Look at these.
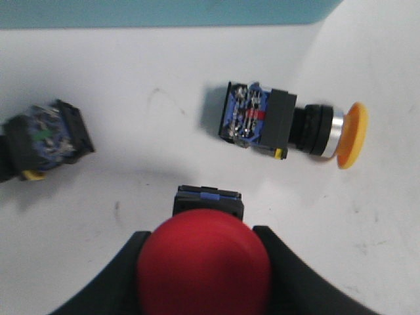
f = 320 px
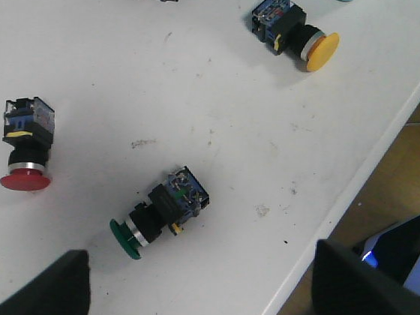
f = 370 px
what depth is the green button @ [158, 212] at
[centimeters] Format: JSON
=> {"result_cm": 28.8}
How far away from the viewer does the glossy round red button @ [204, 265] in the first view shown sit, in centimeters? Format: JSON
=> {"result_cm": 8.0}
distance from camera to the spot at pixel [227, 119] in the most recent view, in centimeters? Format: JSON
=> {"result_cm": 34.3}
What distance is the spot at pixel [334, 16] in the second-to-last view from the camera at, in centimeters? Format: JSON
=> {"result_cm": 21.8}
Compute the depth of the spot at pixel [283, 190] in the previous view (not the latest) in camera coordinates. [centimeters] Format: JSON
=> {"result_cm": 21.8}
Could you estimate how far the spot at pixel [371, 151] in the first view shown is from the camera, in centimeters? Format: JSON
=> {"result_cm": 21.6}
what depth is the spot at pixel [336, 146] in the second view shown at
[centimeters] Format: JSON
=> {"result_cm": 32.7}
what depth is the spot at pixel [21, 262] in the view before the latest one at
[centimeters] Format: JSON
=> {"result_cm": 22.8}
